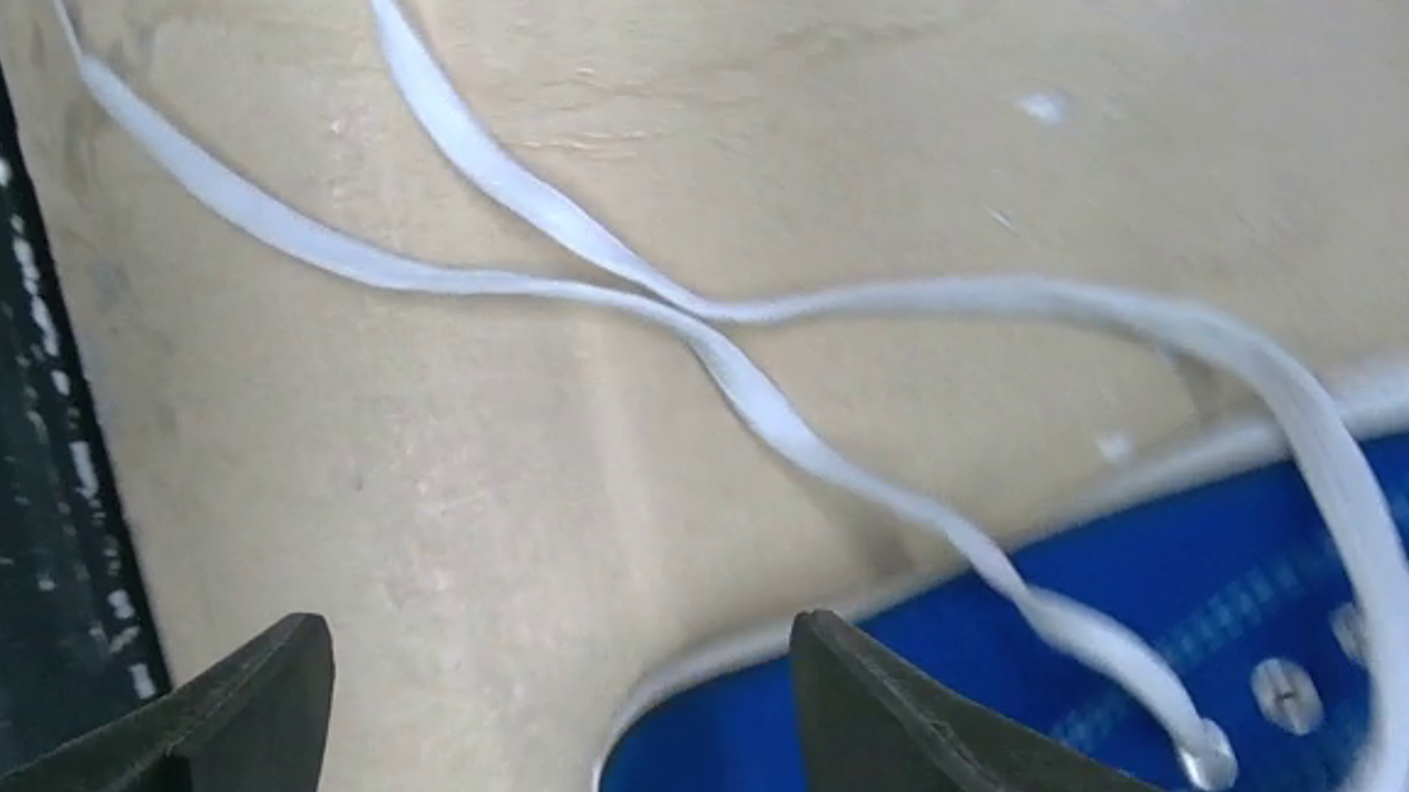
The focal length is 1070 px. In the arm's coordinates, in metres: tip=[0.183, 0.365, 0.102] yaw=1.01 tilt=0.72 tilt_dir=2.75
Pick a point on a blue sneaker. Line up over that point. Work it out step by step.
Blue sneaker: at (1194, 552)
Spot straight below the gripper: (625, 507)
Gap right in the image: about 0.110 m
Gap up in the image: about 0.000 m
Image right, in the arm's axes = (cos(yaw), sin(yaw)) = (cos(1.01), sin(1.01)) = (0.532, 0.847)
Image up, in the arm's axes = (-sin(yaw), cos(yaw)) = (-0.847, 0.532)
Move = gap right * image right + gap up * image up = 0.110 * (0.532, 0.847) + 0.000 * (-0.847, 0.532) = (0.059, 0.093) m
New position = tip + move = (0.183, 0.365) + (0.059, 0.093) = (0.242, 0.458) m
Distance to move = sqrt(0.059^2 + 0.093^2) = 0.110 m
Lined up already (within 0.02 m)? 0.110 >= 0.02, so no
